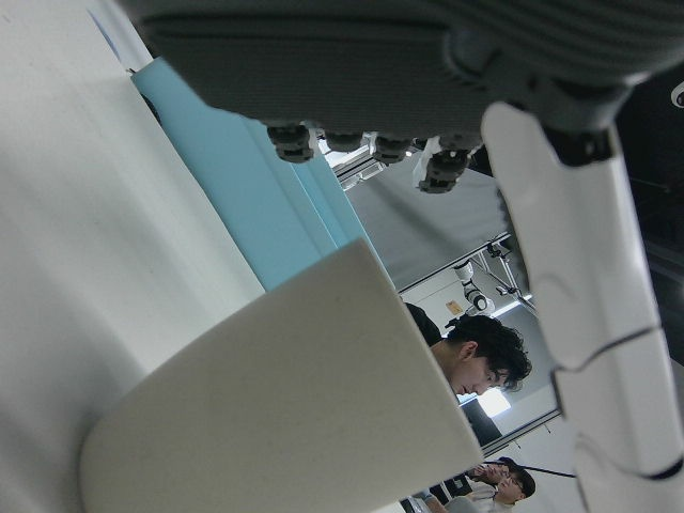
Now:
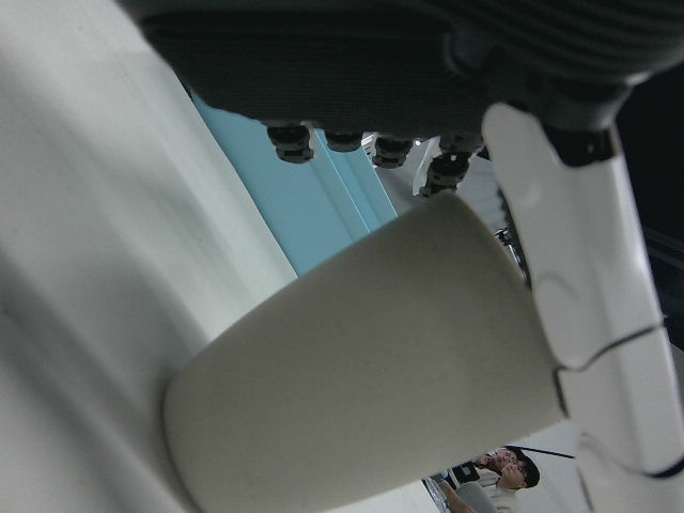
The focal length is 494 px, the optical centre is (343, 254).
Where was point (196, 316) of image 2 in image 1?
[135, 352]
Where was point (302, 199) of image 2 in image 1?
[274, 218]
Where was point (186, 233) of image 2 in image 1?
[135, 265]
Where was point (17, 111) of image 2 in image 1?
out of view
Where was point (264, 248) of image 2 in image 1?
[232, 269]
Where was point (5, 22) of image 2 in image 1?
out of view
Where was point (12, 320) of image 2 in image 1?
out of view
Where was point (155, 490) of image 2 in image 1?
out of view
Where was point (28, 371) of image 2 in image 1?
out of view
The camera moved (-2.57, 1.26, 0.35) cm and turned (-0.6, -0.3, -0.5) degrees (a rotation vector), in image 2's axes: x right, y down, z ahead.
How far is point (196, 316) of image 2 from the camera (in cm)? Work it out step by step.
Match in image 1: (135, 352)
Lens distortion: small
Corrected for the turn = (135, 352) rotated by (0.6, 0.3, 0.5) degrees = (138, 345)
Disparity in x = 138 - 196 = -58 px
Pixels from centre = 138 - 343 = -205 px
Depth = (focal length · move right - pixels from centre · move ahead) / disparity = (494 · (-2.57) - (-205) · 0.35) / (-58) = (-1269.58 - (-71.75)) / (-58) = -1197.83 / (-58) = 20.7 cm
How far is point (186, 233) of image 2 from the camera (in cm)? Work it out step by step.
Match in image 1: (135, 265)
Lens distortion: small
Corrected for the turn = (135, 265) rotated by (0.6, 0.3, 0.5) degrees = (138, 258)
Disparity in x = 138 - 186 = -48 px
Pixels from centre = 138 - 343 = -205 px
Depth = (focal length · move right - pixels from centre · move ahead) / disparity = (494 · (-2.57) - (-205) · 0.35) / (-48) = (-1269.58 - (-71.75)) / (-48) = -1197.83 / (-48) = 25.0 cm
